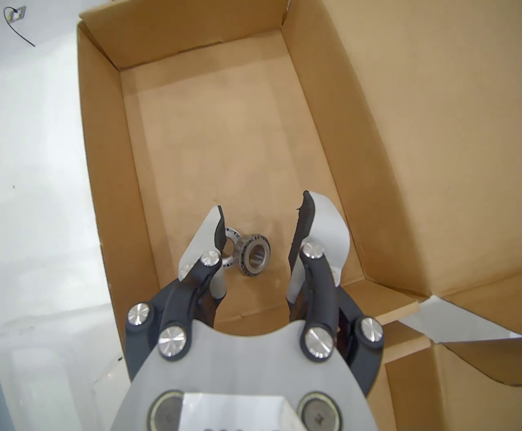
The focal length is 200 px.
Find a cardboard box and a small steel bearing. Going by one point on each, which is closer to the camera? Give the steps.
Cardboard box: pixel (385, 108), depth: about 13.9 cm
Small steel bearing: pixel (253, 249), depth: about 17.3 cm
Comparison: 13.9 < 17.3
Answer: cardboard box
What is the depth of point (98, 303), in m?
0.19
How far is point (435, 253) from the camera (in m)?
0.13
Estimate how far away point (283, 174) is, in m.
0.20
